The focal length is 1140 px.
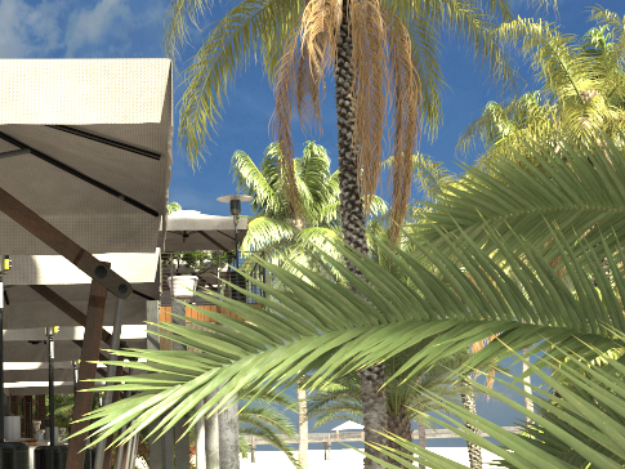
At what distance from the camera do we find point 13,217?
4.65 metres

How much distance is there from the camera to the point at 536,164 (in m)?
20.6

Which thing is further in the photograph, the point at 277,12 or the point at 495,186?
the point at 277,12

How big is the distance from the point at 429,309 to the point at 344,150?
15.9 meters

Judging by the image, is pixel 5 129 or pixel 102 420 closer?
pixel 102 420

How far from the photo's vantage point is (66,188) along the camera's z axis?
565 centimetres

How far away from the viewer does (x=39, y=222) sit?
4.66 meters

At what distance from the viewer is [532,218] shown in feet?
12.2

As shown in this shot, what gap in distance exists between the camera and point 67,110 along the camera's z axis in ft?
11.7

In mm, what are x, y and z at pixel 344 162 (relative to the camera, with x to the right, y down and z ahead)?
(505, -1128, 18349)

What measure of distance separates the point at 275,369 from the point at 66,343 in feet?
34.1

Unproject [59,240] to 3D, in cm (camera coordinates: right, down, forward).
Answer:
(-104, 2, 466)

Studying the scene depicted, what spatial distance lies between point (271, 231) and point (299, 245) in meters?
2.31

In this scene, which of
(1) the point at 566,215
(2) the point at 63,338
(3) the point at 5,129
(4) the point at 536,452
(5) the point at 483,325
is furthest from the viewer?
(2) the point at 63,338

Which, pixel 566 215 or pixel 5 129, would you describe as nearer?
pixel 566 215

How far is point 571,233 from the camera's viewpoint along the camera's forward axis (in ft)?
11.7

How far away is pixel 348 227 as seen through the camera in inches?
718

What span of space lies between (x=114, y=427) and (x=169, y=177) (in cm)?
197

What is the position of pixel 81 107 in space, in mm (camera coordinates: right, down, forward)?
(-720, -395, 3573)

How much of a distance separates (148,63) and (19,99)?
16.4 inches

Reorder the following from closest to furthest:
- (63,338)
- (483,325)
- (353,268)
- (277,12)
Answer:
(483,325)
(63,338)
(353,268)
(277,12)

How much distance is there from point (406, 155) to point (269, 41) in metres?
3.95

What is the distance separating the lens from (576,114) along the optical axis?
18.8 meters
